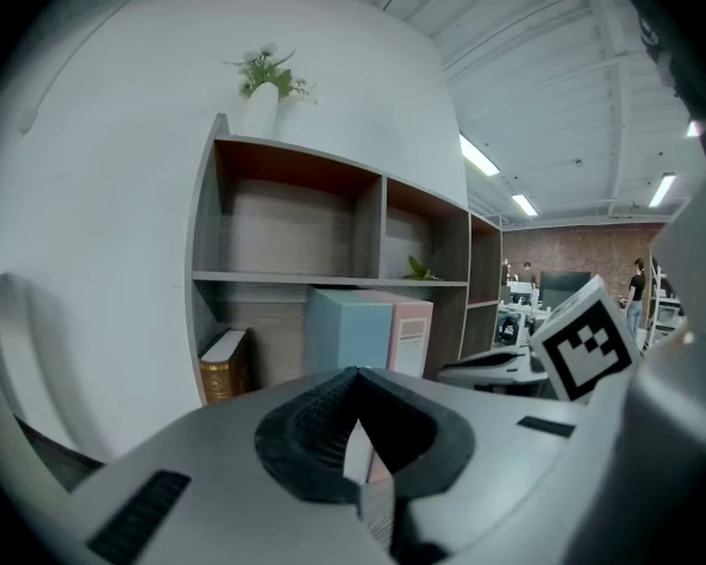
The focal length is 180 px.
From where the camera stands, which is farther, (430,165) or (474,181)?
(474,181)

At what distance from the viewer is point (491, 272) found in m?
0.597

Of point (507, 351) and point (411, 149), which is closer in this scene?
point (507, 351)

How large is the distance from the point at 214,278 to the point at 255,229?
0.566ft

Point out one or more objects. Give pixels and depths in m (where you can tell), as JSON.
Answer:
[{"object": "pink binder", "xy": [412, 337], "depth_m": 0.206}, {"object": "blue binder", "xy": [347, 333], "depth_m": 0.182}, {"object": "brown book", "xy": [224, 366], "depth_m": 0.203}, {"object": "small plant", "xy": [264, 74]}]

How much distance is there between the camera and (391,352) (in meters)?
0.197

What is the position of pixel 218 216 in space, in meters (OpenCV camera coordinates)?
(-0.263, -0.128, 0.290)

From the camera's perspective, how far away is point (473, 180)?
257.9 cm

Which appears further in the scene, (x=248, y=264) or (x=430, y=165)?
(x=430, y=165)

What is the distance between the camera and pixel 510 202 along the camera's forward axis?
9.898ft

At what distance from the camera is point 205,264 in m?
0.247

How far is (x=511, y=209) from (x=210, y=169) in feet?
17.457

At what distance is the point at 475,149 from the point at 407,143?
1707 millimetres

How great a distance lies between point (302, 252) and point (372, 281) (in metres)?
0.180

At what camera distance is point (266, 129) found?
10.33 inches

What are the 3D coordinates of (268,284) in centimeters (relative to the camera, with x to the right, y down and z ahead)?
(-17.8, 0.4, 35.8)

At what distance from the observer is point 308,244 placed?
1.318ft

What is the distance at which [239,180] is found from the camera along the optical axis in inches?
12.57
